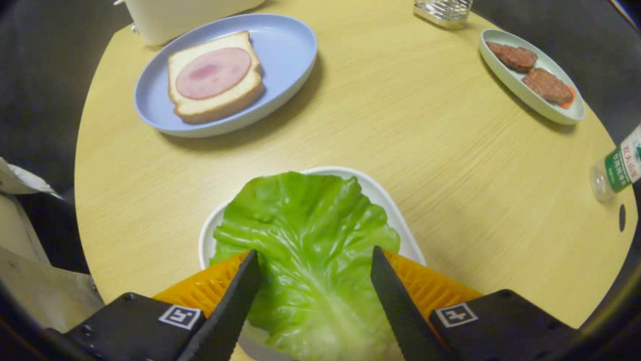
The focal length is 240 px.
Range to the green dish at (524, 88) in millimeters?
Answer:
183 millimetres
How far from the white tray at (395, 213) is the bread at (216, 77) in millimeters?
Answer:
214 millimetres
The white tray at (395, 213) — depth in millimeters?
Answer:
166 millimetres
quick q: the bread at (216, 77) under 86 millimetres from the cam?
Answer:
nope
